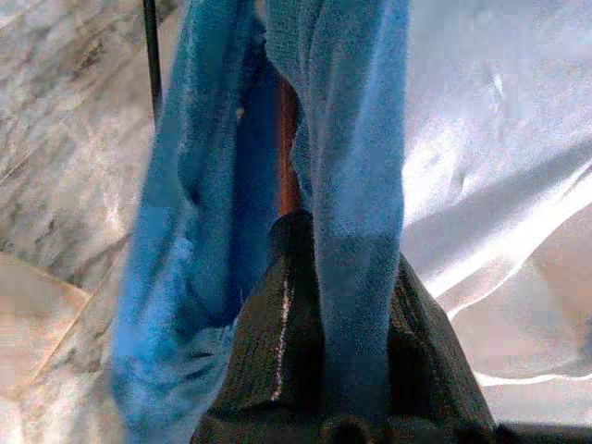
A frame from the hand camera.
The camera depth at the surface at (x=39, y=423) is sixty-one centimetres.
The picture puts the surface at (x=121, y=20) at a depth of one hundred three centimetres.
Judging by eye, the surface at (x=115, y=259) is seventy-four centimetres from the camera.
The range from the camera to the surface at (x=215, y=314) is thirteen centimetres.
Relative to the camera, the surface at (x=226, y=136) sits at a depth of thirteen centimetres.
Comparing how far the surface at (x=386, y=189) and the surface at (x=110, y=157) are from the camera, the farther is the surface at (x=110, y=157).
